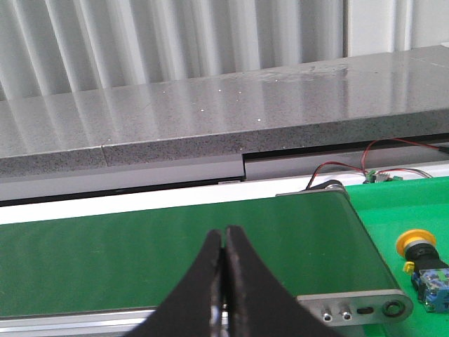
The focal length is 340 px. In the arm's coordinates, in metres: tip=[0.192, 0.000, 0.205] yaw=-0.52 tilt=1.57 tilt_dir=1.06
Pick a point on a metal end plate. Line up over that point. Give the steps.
Metal end plate: at (358, 305)
Spot straight below the gripper: below the picture
Error right in the picture ≈ 0.075 m
Error up in the picture ≈ 0.102 m
Picture right, in the arm's axes = (cos(yaw), sin(yaw)) = (cos(-0.52), sin(-0.52)) = (0.868, -0.497)
Picture up, in the arm's axes = (-sin(yaw), cos(yaw)) = (0.497, 0.868)
Move = error right × picture right + error up × picture up = 0.075 × (0.868, -0.497) + 0.102 × (0.497, 0.868) = (0.116, 0.051) m
New position = tip + move = (0.192, 0.000) + (0.116, 0.051) = (0.308, 0.051) m
Distance to move = √(0.116² + 0.051²) = 0.127 m
Lined up already (within 0.02 m)? 0.127 ≥ 0.02, so no
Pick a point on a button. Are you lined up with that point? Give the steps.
Button: at (424, 267)
Spot straight below the gripper: below the picture
Error right in the picture ≈ 0.159 m
Error up in the picture ≈ 0.172 m
Picture right, in the arm's axes = (cos(yaw), sin(yaw)) = (cos(-0.52), sin(-0.52)) = (0.868, -0.497)
Picture up, in the arm's axes = (-sin(yaw), cos(yaw)) = (0.497, 0.868)
Move = error right × picture right + error up × picture up = 0.159 × (0.868, -0.497) + 0.172 × (0.497, 0.868) = (0.223, 0.070) m
New position = tip + move = (0.192, 0.000) + (0.223, 0.070) = (0.415, 0.070) m
Distance to move = √(0.223² + 0.070²) = 0.234 m
Lined up (within 0.02 m)? 0.234 ≥ 0.02, so no
